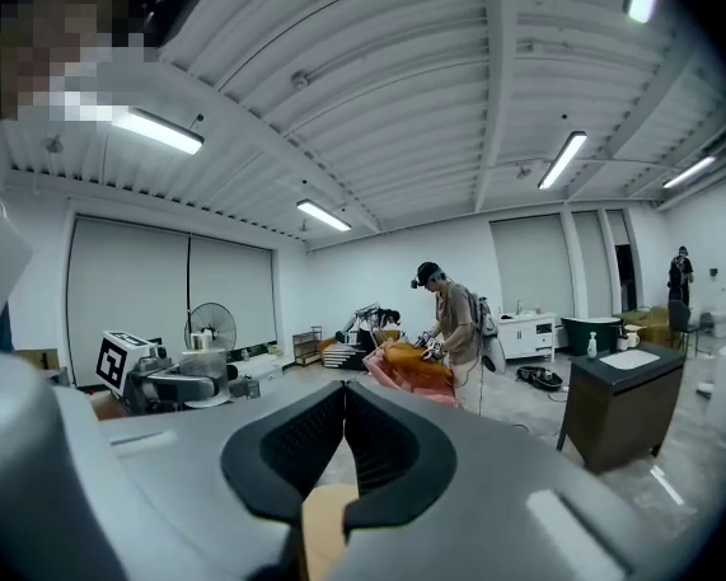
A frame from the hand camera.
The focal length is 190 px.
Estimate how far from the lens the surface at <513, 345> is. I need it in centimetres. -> 275.6 centimetres
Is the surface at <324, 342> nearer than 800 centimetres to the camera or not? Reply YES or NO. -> YES
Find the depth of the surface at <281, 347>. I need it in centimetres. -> 396.9 centimetres
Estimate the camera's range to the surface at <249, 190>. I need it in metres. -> 2.270 metres
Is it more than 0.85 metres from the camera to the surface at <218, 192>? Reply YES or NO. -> YES
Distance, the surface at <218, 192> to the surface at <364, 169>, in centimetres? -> 204.9 centimetres
